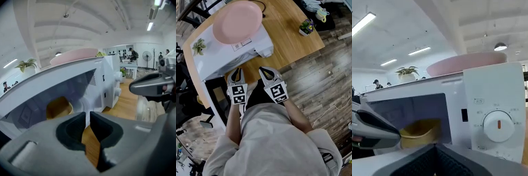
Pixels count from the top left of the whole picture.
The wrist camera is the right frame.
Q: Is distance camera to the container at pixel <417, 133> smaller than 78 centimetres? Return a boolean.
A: true
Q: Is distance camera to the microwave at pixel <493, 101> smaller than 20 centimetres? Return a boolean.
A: true
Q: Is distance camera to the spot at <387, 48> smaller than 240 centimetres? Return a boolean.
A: false
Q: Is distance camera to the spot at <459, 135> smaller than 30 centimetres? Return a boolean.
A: true
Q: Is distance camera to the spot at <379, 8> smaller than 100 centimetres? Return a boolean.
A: false
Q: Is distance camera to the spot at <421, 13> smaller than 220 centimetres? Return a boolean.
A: false
